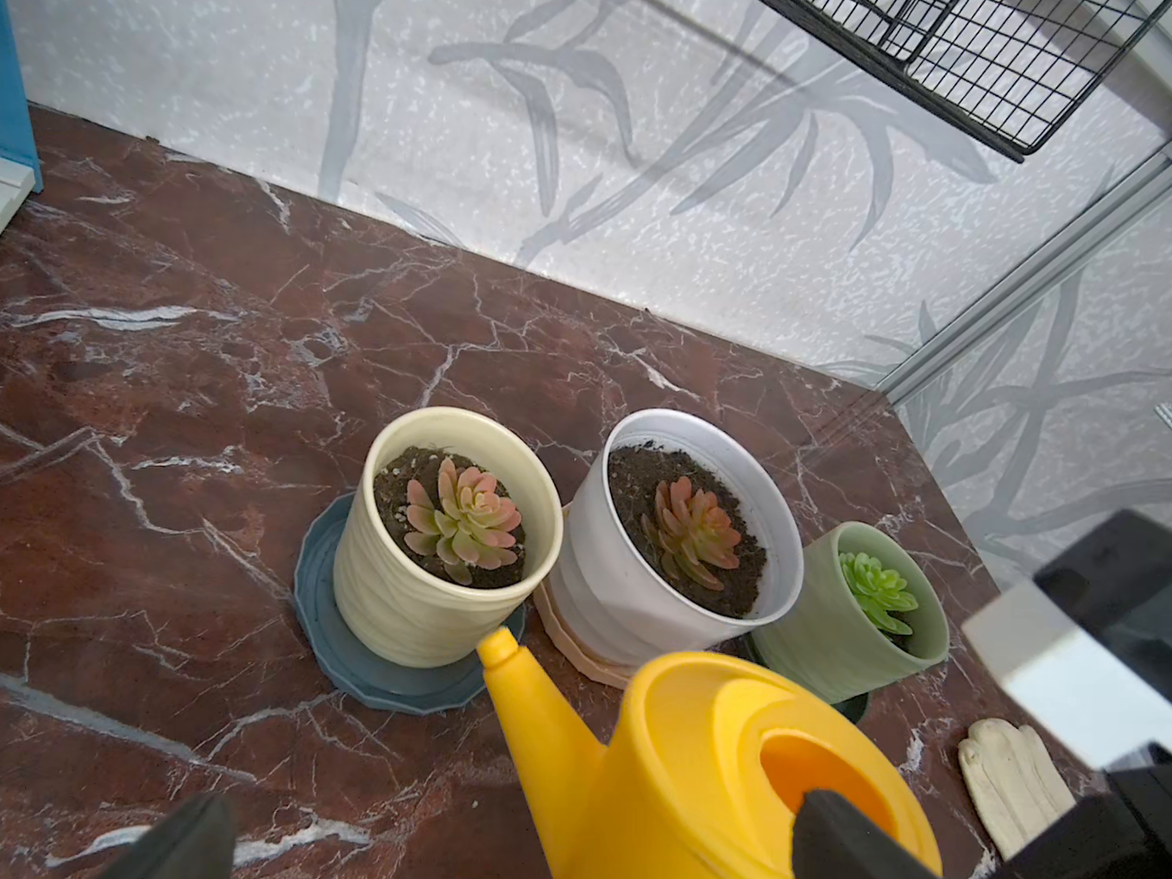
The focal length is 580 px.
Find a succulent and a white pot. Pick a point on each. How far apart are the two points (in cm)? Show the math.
Succulent: at (693, 534), depth ≈ 32.9 cm
White pot: at (417, 616), depth ≈ 26.8 cm
Gap across the image ≈ 15.0 cm
Depth gap = 32.9 - 26.8 = 6.1 cm
Distance = √(gap across the image² + depth gap²) = √(15.0² + 6.1²) = 16.2 cm
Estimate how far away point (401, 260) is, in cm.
52.1
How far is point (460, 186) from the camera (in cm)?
56.0
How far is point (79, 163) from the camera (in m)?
0.423
